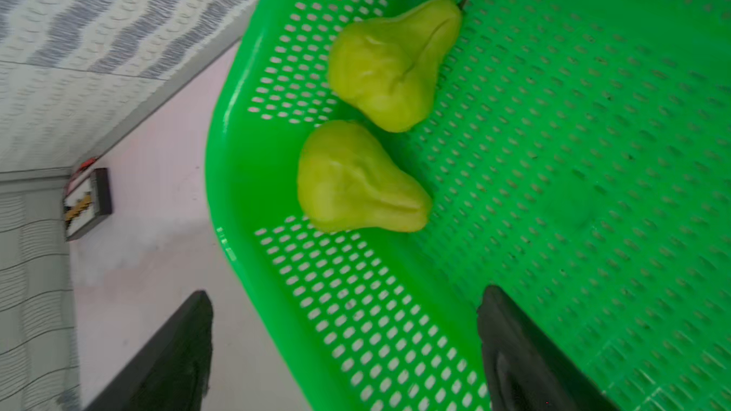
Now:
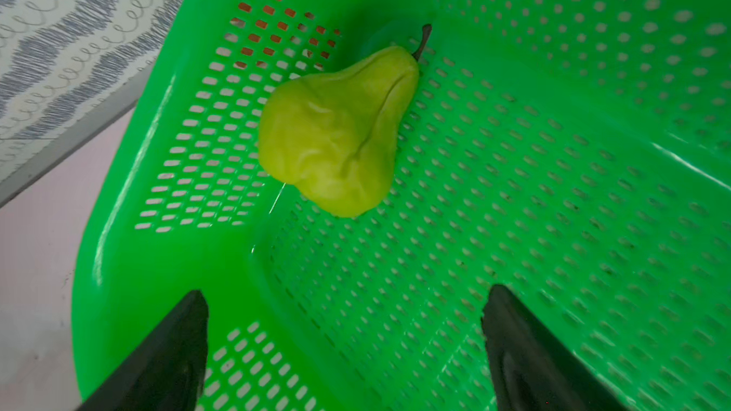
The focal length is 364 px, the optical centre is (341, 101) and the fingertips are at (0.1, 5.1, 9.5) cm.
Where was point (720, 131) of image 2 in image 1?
out of view
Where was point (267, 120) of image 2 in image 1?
[336, 48]
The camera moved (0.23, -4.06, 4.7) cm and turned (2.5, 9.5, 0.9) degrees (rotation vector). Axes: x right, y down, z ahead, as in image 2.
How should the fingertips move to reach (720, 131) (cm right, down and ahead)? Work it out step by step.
Match in image 1: out of view, so can't triangulate
Estimated depth ≈ 12.9 cm
Right of the camera = (x - centre x) * depth / focal length = (720 - 341) * 12.9 / 364 = 13.4 cm
Down from the camera = (y - centre y) * depth / focal length = (131 - 101) * 12.9 / 364 = 1.1 cm
From the fingertips = (right, down, depth) - fingertips = (13.4, 1.1, 12.9) - (0.1, 5.1, 9.5) = (13.3, -4.0, 3.4) cm
Would closing now pinch that exact spot? no
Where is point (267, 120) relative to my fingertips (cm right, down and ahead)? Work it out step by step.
Match in image 1: (336, 48)
Lens distortion: small, but non-square pixels can throw off triangulation
Estimated depth ≈ 17.3 cm
Right of the camera = (x - centre x) * depth / focal length = (267 - 341) * 17.3 / 364 = -3.5 cm
Down from the camera = (y - centre y) * depth / focal length = (120 - 101) * 17.3 / 364 = 0.9 cm
From the fingertips = (right, down, depth) - fingertips = (-3.5, 0.9, 17.3) - (0.1, 5.1, 9.5) = (-3.6, -4.2, 7.8) cm
Would closing now pinch that exact spot? no
